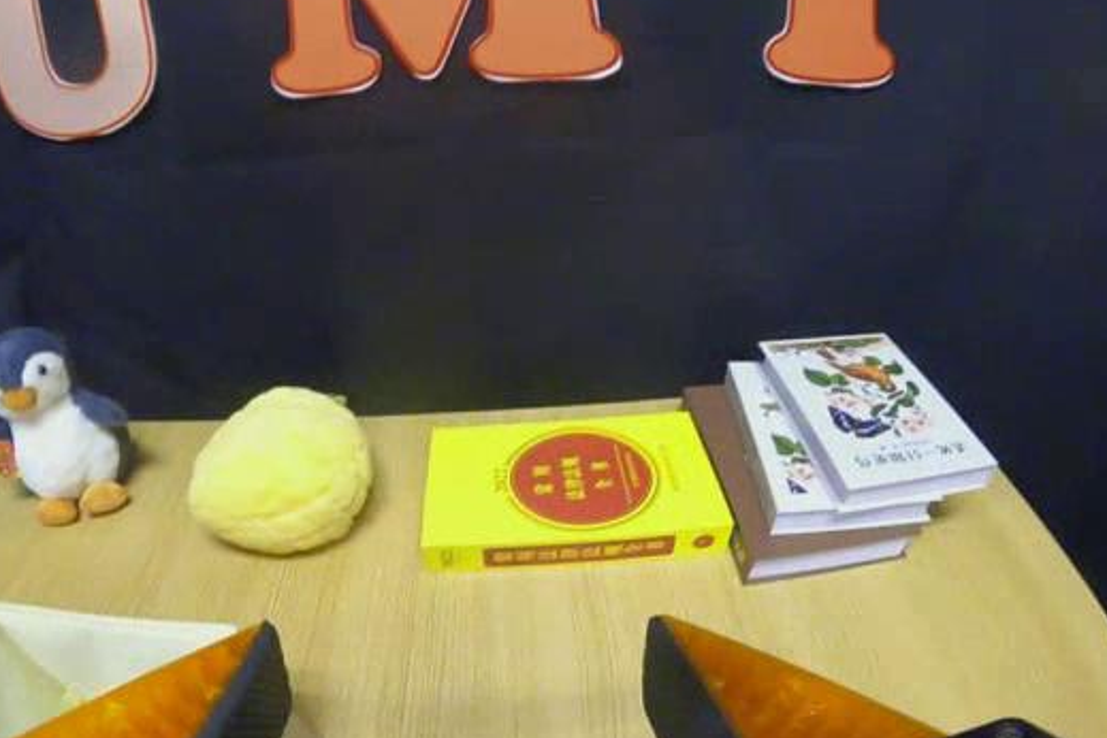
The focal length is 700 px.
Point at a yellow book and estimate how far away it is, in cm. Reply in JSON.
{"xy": [553, 491], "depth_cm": 62.3}
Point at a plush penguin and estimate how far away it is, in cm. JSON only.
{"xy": [60, 434], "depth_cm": 64.1}
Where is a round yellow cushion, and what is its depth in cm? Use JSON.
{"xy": [278, 480], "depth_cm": 57.2}
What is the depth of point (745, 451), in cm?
63.5
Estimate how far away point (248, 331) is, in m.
0.888
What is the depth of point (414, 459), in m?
0.748
